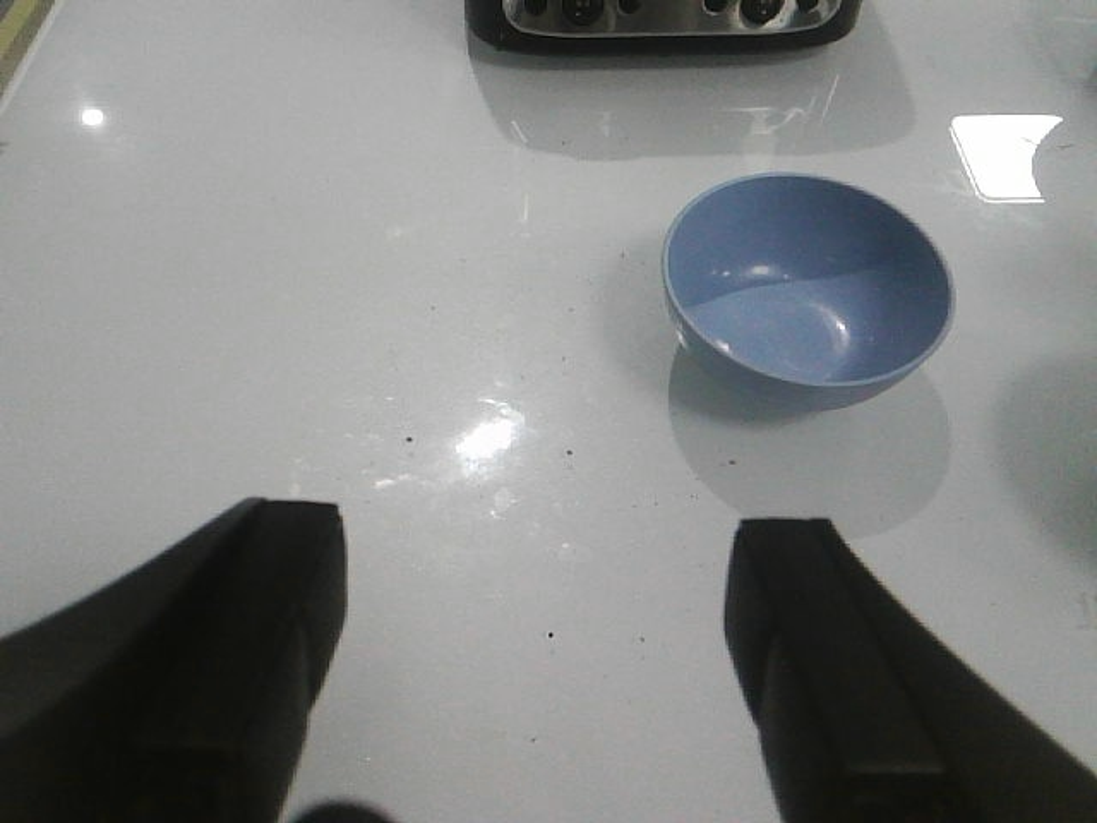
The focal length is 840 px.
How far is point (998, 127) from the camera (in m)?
0.539
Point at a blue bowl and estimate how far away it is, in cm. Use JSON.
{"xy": [809, 295], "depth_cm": 45.1}
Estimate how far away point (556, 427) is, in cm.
40.9
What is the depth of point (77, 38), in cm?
59.7
